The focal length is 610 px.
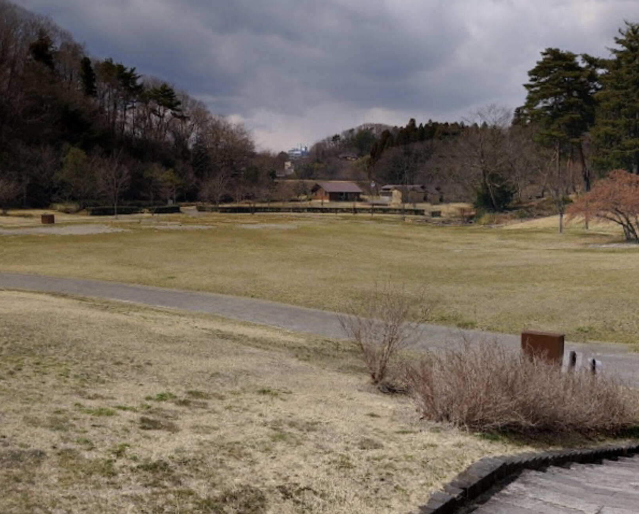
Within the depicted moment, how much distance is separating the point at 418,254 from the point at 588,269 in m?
12.9

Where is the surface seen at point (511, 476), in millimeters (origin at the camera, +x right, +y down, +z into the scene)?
(1957, 2234, 6064)

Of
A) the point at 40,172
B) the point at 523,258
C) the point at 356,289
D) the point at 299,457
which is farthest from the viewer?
the point at 40,172

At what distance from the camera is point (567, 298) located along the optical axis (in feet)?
75.2

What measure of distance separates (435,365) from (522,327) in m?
10.8

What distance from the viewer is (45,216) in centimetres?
5791

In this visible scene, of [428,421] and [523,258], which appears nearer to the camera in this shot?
[428,421]

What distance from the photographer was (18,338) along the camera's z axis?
10818mm

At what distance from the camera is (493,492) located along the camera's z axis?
5620 millimetres

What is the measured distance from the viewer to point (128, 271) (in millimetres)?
29922

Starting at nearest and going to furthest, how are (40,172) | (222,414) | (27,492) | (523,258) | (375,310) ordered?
1. (27,492)
2. (222,414)
3. (375,310)
4. (523,258)
5. (40,172)

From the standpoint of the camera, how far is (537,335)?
12.4 m

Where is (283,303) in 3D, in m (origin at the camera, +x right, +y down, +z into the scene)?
(-1.33, 1.74, 22.84)

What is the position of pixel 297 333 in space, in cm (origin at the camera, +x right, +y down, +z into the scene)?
(-62, 221, 1756)

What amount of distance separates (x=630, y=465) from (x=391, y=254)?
33.4 metres

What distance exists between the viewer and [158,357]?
11.2m

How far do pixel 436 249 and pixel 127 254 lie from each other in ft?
72.1

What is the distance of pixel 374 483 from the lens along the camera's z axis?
18.8 ft

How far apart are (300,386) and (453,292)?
16.3 meters

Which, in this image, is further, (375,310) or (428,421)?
(375,310)

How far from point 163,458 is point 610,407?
23.5ft

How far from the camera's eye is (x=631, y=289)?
79.4 feet
